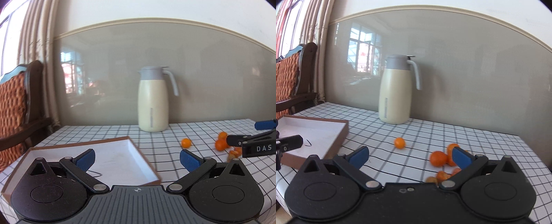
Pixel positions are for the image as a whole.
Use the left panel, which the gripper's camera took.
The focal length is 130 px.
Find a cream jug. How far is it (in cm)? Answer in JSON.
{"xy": [153, 100], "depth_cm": 50.1}
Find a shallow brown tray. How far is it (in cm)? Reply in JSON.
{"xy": [120, 155], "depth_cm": 36.7}
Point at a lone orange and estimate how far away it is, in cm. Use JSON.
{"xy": [185, 142], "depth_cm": 38.2}
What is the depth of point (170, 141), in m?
0.45
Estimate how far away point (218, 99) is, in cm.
62.7
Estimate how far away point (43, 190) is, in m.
0.05
